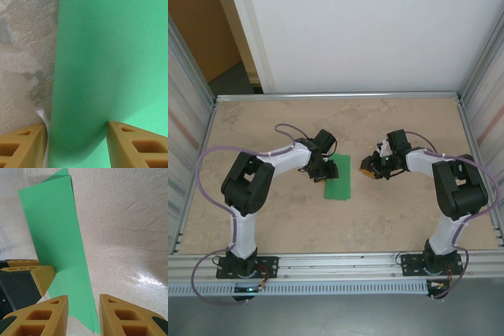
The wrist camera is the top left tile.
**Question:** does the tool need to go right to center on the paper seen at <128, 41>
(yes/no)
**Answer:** yes

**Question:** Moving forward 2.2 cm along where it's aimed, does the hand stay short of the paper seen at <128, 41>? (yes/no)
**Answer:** no

